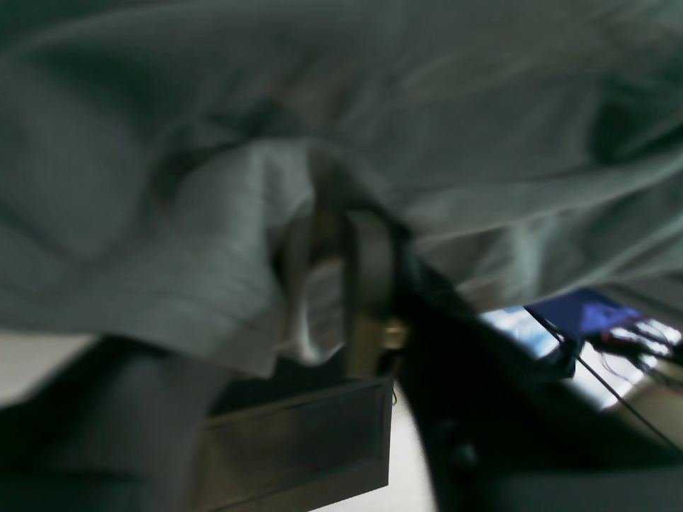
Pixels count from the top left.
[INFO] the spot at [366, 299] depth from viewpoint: 9 centimetres
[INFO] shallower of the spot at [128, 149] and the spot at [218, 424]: the spot at [128, 149]
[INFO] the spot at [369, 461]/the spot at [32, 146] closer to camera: the spot at [32, 146]
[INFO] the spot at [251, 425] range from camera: 49 centimetres
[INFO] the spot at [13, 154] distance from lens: 8 centimetres
